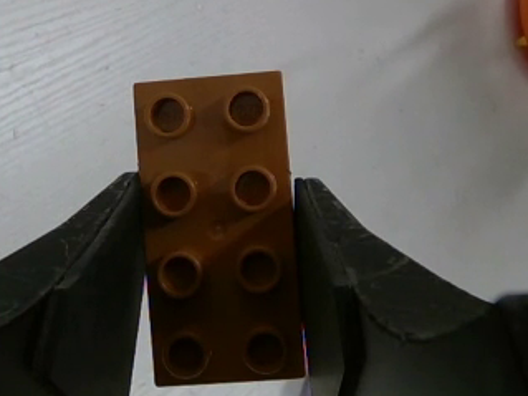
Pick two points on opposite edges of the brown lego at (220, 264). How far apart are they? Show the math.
Actual size ≈ 6.6 cm
Edge pixels: (206, 76), (230, 382)
Apparent size = √((230 − 206)² + (382 − 76)²) = 307 px
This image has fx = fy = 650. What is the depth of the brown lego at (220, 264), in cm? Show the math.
Depth = focal length × actual size ÷ apparent size = 650 × 6.6 ÷ 307 = 14.0 cm
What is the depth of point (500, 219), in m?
0.557
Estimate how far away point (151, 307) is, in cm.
13.9
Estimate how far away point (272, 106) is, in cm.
13.9
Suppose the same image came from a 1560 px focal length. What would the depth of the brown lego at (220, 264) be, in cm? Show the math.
Depth = focal length × actual size ÷ apparent size = 1560 × 6.6 ÷ 307 = 33.5 cm
